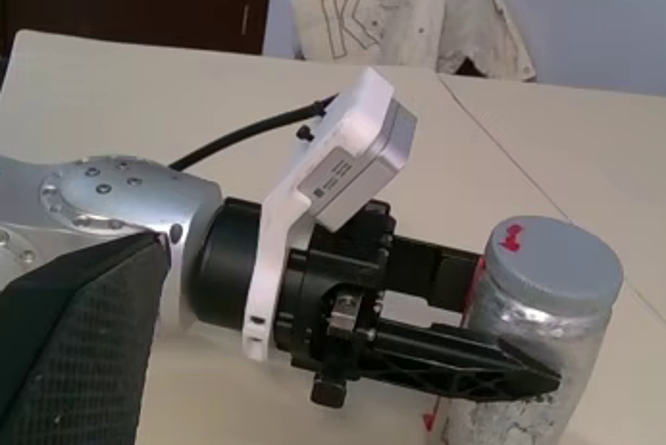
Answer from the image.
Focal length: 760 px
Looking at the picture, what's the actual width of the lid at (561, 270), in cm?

4.7

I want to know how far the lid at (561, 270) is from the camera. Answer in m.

0.269

